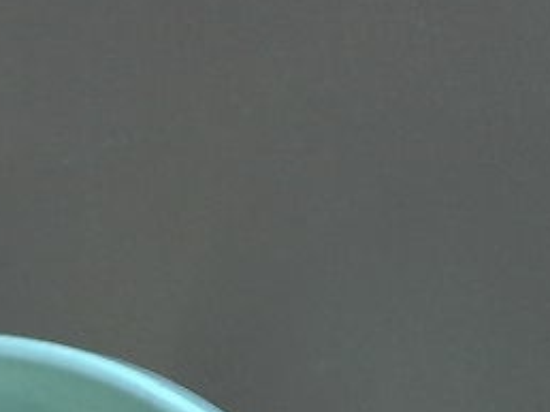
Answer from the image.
Measured in 3D, the distance from the spot at pixel (461, 116) to the spot at pixel (178, 71) is 65 millimeters.
The direct distance between the spot at pixel (408, 295) and the spot at pixel (510, 402) works out to 31 millimeters.
Between the spot at pixel (342, 141) and the spot at pixel (297, 167), the distance is 12 millimeters.
In this image, the depth of the spot at pixel (178, 71) is roughly 226 millimeters.
